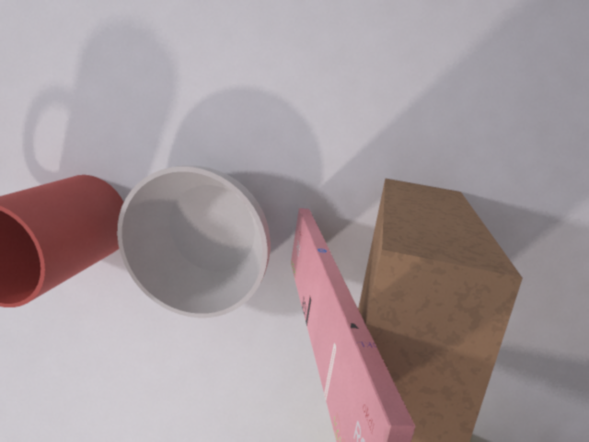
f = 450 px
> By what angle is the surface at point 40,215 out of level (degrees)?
90°
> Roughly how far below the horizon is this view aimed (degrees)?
70°
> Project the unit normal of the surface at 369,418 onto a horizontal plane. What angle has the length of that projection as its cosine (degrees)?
18°
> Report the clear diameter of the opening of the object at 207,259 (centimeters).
10.9 cm
